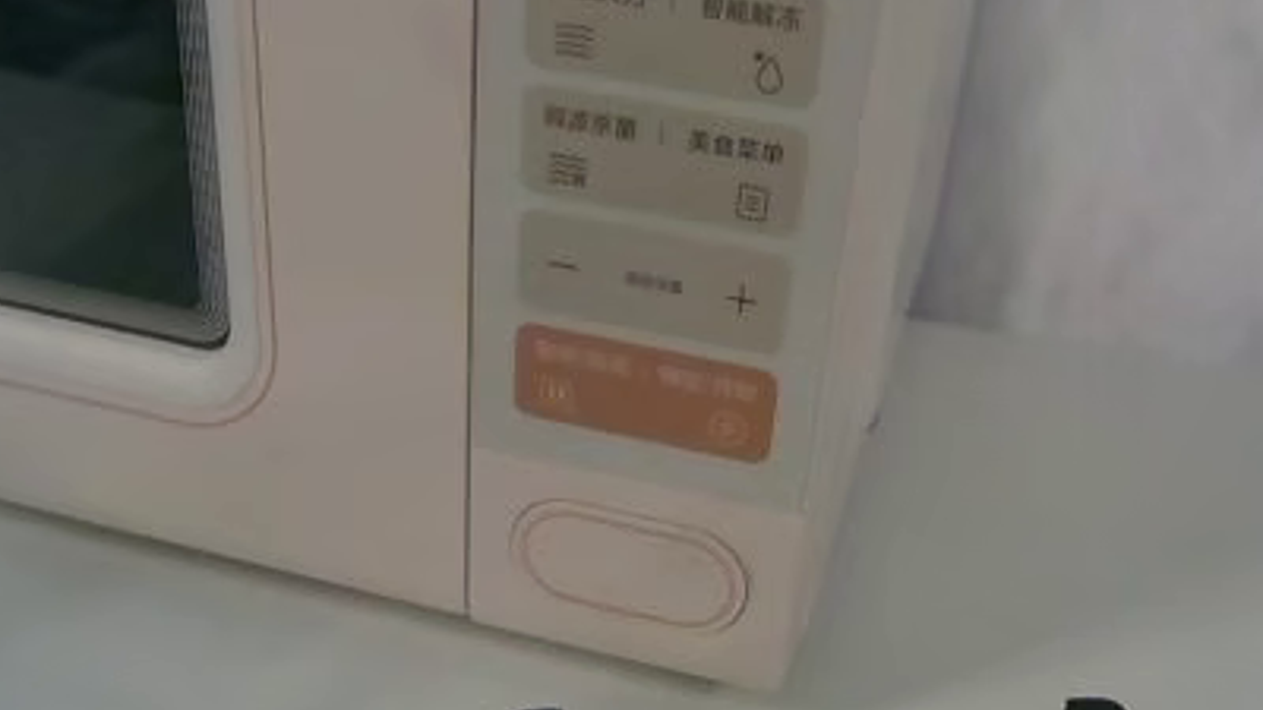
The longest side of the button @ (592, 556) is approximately 58 millimeters.
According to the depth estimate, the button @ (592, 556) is 293 millimeters from the camera.
